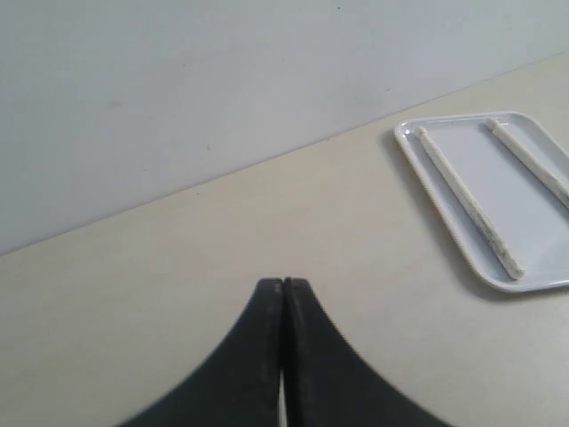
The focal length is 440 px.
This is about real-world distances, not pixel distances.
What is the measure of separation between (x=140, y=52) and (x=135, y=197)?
0.540 ft

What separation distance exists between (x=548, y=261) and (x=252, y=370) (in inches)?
17.38

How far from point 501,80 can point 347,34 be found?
33.3 centimetres

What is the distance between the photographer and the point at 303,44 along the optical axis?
445mm

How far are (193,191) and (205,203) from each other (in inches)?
0.96

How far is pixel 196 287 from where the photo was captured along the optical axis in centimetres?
40.0

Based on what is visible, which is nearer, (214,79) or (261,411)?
(261,411)

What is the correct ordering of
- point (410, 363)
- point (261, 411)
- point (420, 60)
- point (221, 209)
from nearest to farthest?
point (261, 411) → point (410, 363) → point (221, 209) → point (420, 60)

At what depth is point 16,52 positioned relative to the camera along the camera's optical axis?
1.017 feet

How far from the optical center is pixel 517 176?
51.1 centimetres

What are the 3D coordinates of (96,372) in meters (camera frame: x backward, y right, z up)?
(-0.345, -0.145, -0.139)

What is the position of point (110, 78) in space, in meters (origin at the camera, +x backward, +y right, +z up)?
(-0.361, -0.141, 0.094)

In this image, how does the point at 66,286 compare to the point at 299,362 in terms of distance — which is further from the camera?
the point at 66,286

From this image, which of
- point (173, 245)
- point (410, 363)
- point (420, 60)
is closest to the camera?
point (410, 363)

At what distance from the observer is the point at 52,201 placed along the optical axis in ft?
1.353

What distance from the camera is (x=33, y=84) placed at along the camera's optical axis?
33.2 cm

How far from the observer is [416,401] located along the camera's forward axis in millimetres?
333

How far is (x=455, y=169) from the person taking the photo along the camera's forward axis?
0.519 m

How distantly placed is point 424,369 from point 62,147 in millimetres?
353

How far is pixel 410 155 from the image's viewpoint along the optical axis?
1.712 feet

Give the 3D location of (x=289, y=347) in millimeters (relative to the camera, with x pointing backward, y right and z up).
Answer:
(-92, 1, -32)

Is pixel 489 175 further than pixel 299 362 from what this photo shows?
Yes

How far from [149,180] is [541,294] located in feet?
1.291
